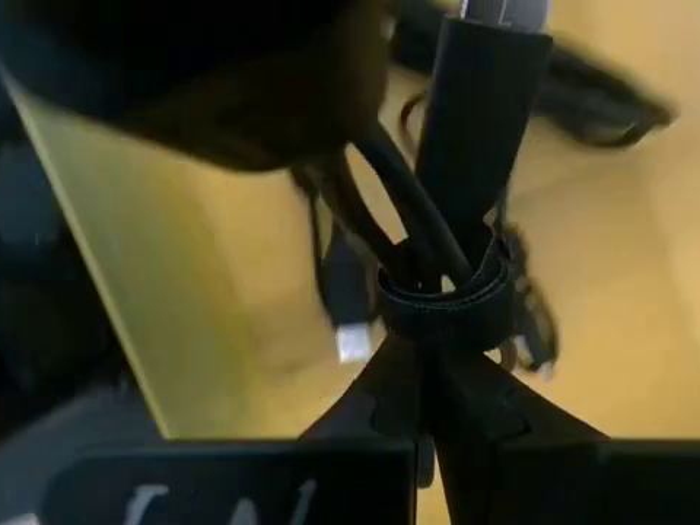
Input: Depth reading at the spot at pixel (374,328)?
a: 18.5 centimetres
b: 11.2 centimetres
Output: a
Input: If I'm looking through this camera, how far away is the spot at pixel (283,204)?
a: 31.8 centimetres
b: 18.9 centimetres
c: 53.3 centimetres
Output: b
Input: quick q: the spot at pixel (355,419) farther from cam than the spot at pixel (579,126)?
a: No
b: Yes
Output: a
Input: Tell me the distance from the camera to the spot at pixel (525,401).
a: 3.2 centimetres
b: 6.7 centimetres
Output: b
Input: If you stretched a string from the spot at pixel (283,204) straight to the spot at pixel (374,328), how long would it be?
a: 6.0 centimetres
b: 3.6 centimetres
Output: a
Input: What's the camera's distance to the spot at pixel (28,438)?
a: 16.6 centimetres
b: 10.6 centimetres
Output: a
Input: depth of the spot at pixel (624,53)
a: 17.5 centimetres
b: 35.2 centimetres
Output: a
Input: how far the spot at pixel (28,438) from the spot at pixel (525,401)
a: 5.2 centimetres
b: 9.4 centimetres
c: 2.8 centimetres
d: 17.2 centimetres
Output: d
